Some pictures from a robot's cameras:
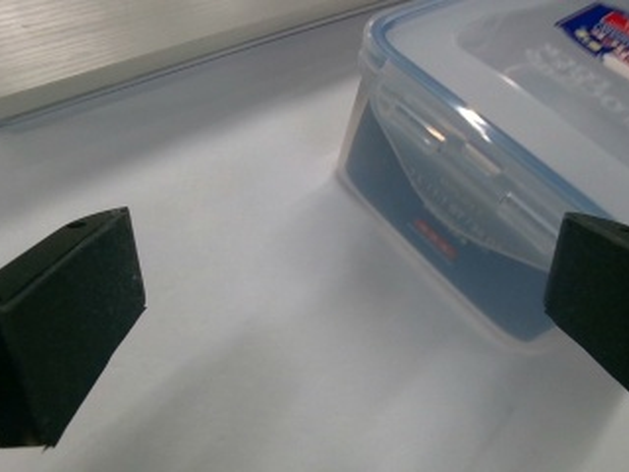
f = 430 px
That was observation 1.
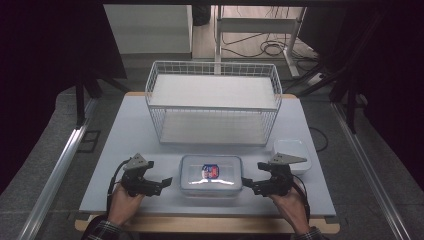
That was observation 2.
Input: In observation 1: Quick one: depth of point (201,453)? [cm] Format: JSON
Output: {"value_cm": 12.2}
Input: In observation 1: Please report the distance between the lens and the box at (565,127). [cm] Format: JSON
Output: {"value_cm": 12.8}
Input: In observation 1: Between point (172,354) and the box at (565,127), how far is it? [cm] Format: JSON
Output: {"value_cm": 14.1}
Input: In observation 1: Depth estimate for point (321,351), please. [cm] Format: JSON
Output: {"value_cm": 14.6}
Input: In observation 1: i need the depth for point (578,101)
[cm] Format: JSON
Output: {"value_cm": 13.6}
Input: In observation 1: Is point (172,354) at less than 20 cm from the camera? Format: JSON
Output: {"value": true}
